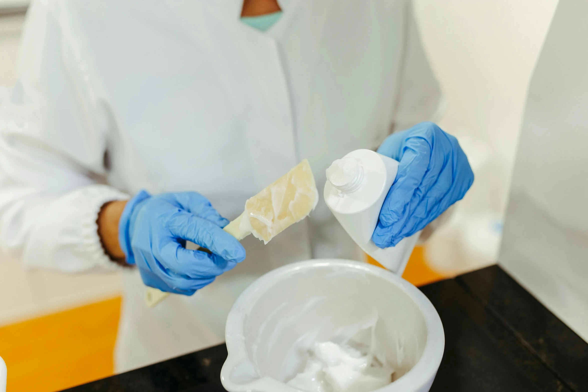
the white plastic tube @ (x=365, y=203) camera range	0.51 metres.
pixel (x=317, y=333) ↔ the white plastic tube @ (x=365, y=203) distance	0.17 metres.
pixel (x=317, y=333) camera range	0.58 metres.
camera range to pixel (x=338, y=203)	0.51 metres.
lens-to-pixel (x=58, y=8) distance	0.64 metres.
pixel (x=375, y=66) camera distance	0.74 metres.
